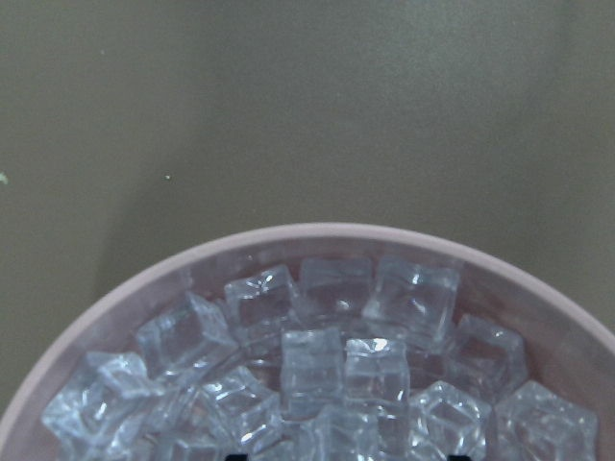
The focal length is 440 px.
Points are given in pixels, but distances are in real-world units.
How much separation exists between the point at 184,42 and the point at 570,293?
21.2cm

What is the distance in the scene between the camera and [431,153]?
0.204 m

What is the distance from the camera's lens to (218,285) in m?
0.137

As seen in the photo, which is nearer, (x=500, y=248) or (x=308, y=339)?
(x=308, y=339)

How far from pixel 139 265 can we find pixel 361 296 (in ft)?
0.393

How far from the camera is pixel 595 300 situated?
200mm

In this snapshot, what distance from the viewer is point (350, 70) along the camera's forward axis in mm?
205

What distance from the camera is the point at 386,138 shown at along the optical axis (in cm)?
20.5

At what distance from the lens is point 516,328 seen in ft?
0.474

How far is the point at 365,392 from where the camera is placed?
15.2 cm

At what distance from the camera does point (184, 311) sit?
0.448ft

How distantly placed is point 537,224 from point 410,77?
0.290 ft

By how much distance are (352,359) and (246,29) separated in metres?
0.155

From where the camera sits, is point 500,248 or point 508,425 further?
point 500,248

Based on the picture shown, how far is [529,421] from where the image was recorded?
0.462ft

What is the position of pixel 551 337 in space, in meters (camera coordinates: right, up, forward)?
(0.075, -0.034, 0.138)

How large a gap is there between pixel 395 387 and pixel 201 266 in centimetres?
8.0

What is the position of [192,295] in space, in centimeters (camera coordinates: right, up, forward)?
(-3.5, -2.0, 13.4)

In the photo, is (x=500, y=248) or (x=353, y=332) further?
(x=500, y=248)

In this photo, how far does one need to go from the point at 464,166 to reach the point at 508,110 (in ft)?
0.104

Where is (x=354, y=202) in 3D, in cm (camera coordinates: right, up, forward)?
(2.1, 1.2, 20.6)
